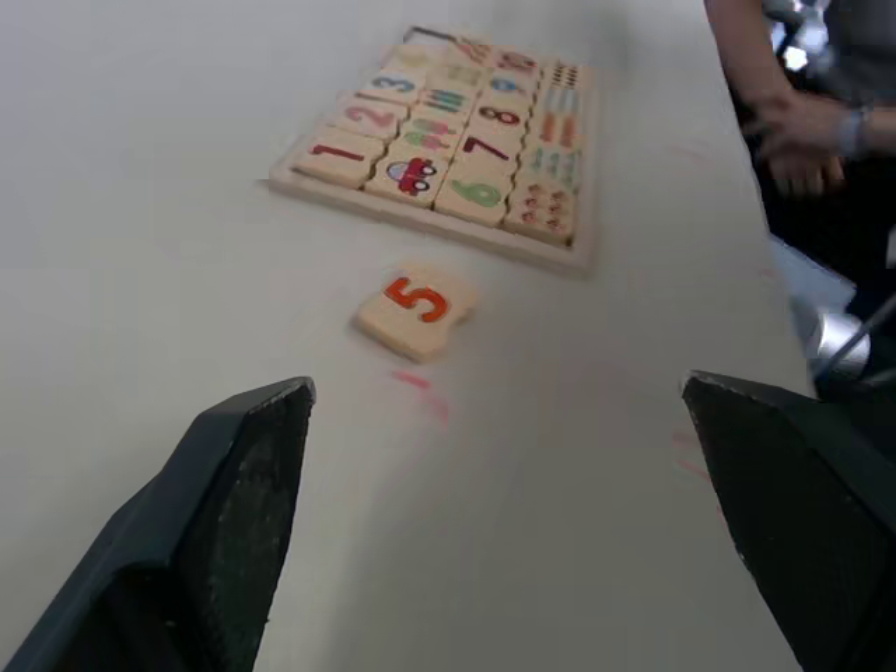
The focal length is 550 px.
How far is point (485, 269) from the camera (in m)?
0.202
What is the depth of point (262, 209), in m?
0.201
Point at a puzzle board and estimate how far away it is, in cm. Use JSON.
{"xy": [465, 140], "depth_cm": 25.3}
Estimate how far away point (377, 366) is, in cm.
16.3
